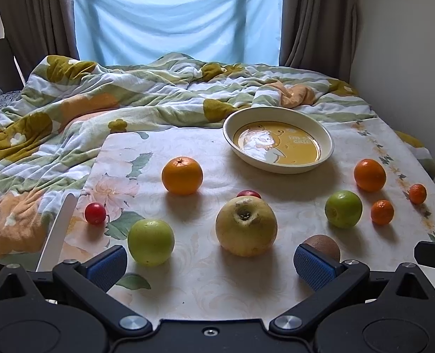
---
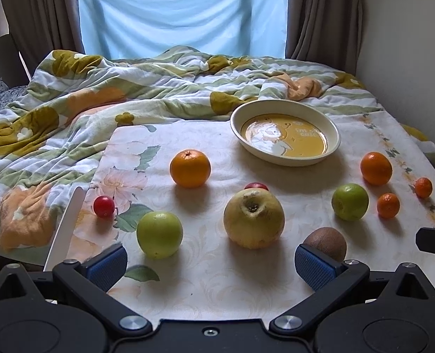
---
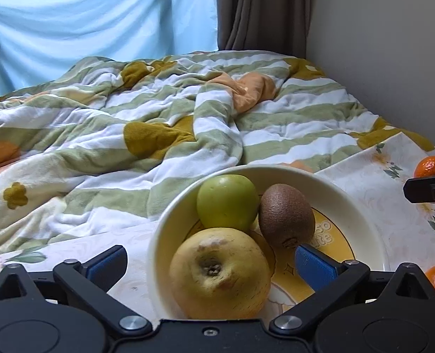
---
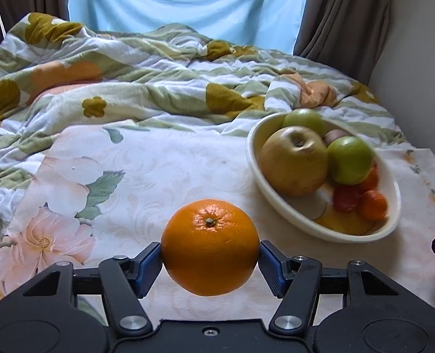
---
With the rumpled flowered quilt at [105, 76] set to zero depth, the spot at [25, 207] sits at -20.4 in.
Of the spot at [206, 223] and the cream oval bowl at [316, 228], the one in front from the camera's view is the spot at [206, 223].
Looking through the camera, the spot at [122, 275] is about 3.4 in away.
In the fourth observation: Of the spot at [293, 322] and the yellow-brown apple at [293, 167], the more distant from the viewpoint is the yellow-brown apple at [293, 167].
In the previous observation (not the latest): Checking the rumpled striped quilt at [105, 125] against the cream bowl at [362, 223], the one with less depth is the cream bowl.
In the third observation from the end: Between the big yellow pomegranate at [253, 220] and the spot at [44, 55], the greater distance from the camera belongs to the spot at [44, 55].
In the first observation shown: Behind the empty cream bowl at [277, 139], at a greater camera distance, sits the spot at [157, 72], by 25.4 in.
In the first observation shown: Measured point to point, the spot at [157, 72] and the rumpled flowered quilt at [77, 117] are 17.3 in apart.
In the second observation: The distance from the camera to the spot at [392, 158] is 17.4 in.
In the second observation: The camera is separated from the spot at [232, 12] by 54.8 in.
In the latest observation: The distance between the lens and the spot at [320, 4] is 42.0 in.
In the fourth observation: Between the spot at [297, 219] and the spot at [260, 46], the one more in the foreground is the spot at [297, 219].
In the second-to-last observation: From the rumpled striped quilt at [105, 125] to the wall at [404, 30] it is 39.1 in.
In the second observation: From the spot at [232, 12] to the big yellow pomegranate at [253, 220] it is 60.6 in.
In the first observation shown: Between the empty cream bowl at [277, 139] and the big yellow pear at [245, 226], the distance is 10.1 in.
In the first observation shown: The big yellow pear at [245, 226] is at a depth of 10.7 in.
